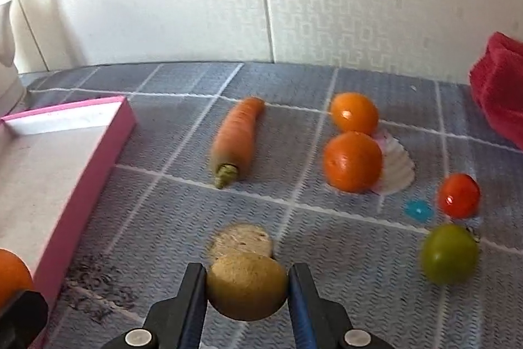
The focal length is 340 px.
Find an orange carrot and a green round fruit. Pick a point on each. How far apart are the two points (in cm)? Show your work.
Orange carrot: pixel (235, 141), depth ≈ 23.3 cm
Green round fruit: pixel (450, 254), depth ≈ 15.2 cm
Difference in the image plane ≈ 13.0 cm
Depth difference = 23.3 − 15.2 = 8.1 cm
Distance = √(difference in the image plane² + depth difference²) = √(13.0² + 8.1²) = 15.3 cm
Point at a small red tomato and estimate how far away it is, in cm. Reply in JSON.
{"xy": [457, 195], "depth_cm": 18.4}
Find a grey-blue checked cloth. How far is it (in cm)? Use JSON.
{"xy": [390, 308], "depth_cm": 16.5}
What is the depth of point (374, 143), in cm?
20.4
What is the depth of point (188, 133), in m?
0.290
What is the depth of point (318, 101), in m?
0.299
